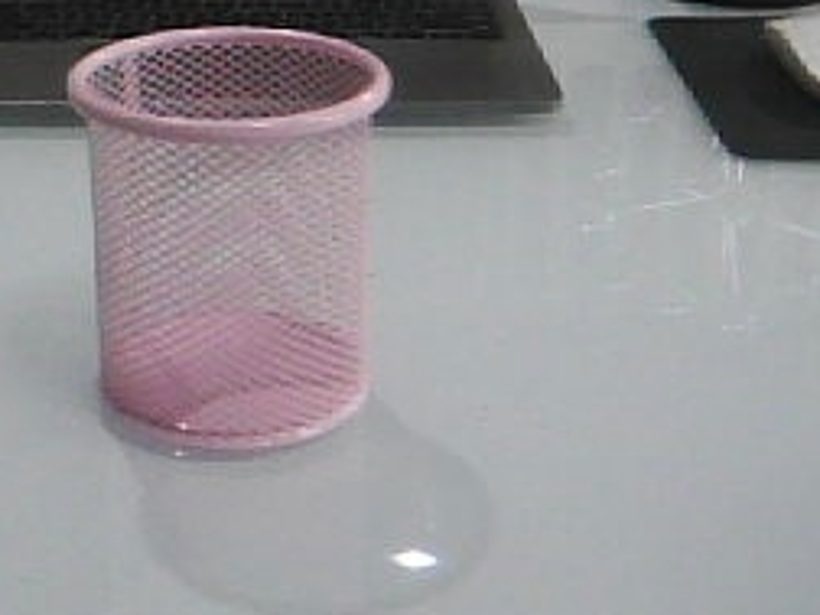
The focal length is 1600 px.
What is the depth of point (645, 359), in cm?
50.5
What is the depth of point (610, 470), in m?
0.45
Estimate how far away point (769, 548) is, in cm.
41.2
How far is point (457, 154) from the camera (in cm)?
68.5
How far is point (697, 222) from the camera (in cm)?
60.0
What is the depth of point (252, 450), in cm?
44.7
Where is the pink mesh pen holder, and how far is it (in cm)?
(232, 157), 41.3 cm
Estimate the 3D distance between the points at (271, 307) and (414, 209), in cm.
20.0
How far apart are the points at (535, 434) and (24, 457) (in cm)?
14.7
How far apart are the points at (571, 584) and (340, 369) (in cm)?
9.6
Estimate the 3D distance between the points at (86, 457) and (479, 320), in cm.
14.8
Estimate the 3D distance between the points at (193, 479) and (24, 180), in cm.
24.2
